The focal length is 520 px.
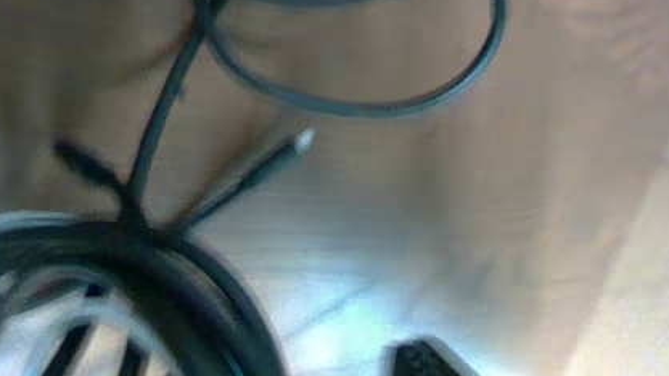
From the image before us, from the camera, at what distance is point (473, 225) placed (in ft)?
1.247

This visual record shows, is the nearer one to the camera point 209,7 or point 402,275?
point 209,7

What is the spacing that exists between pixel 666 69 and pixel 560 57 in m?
0.312

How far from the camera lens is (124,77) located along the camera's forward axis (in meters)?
0.153

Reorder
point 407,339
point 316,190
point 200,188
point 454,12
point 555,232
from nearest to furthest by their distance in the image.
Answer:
point 200,188 < point 316,190 < point 454,12 < point 407,339 < point 555,232

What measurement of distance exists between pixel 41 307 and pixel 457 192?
0.835 feet

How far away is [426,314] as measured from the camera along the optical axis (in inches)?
14.93

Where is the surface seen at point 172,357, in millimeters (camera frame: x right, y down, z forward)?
(-24, 26, 77)

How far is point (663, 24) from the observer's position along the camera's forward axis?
53.3 cm

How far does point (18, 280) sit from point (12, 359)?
33 millimetres

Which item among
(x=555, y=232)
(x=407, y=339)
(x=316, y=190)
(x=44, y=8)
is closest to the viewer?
(x=44, y=8)

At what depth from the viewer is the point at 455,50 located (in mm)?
280

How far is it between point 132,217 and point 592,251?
2.086 feet

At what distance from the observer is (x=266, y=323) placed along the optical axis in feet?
0.803

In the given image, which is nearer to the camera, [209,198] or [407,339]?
[209,198]

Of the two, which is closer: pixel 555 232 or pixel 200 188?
pixel 200 188

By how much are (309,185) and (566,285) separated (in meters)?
0.511

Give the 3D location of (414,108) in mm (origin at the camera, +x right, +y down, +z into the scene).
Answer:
(40, -41, 271)

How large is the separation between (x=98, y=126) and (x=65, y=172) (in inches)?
0.67

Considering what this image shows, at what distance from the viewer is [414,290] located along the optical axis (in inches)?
13.77

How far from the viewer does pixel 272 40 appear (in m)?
0.188

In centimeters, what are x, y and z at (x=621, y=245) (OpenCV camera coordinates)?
(41.4, 8.2, 78.3)

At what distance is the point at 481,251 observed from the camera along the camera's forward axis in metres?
0.411
